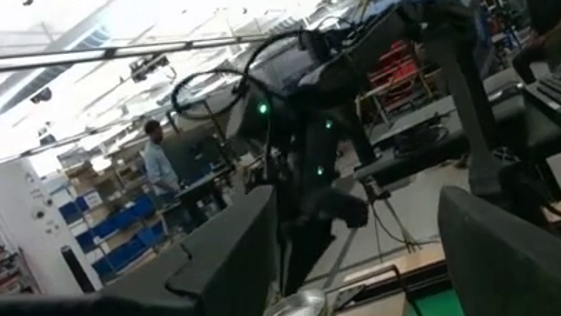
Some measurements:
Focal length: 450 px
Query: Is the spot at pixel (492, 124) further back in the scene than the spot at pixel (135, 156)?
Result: nope
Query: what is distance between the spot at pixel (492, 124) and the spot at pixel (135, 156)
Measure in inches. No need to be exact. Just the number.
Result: 213
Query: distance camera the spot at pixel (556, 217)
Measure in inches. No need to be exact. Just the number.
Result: 27
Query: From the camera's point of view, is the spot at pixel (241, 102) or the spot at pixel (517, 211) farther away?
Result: spot at pixel (517, 211)
